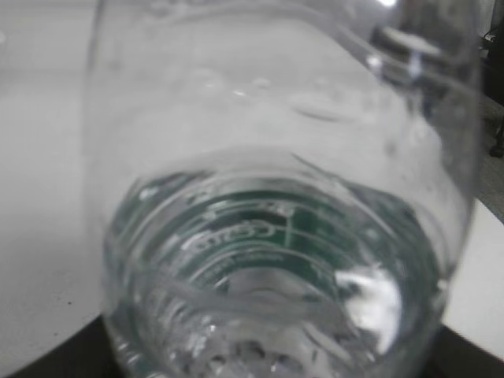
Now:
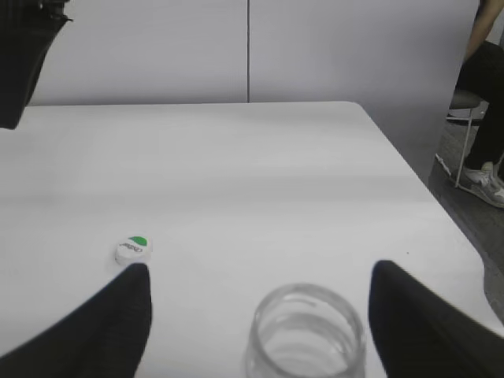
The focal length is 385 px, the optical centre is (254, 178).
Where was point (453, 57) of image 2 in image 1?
out of view
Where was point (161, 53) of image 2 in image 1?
out of view
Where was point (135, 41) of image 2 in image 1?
out of view
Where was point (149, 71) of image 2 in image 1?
out of view
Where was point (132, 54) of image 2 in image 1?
out of view
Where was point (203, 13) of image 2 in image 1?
out of view
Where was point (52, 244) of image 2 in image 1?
out of view
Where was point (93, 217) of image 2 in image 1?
out of view
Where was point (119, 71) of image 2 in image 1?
out of view
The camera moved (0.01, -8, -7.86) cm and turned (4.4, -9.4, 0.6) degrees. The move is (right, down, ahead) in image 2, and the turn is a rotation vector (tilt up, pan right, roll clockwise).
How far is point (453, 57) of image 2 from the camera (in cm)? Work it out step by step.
Same point in image 1: out of view, so can't triangulate
Depth ≈ 68.5 cm
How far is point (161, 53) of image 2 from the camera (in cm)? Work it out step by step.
Same point in image 1: out of view, so can't triangulate
Depth ≈ 62.8 cm
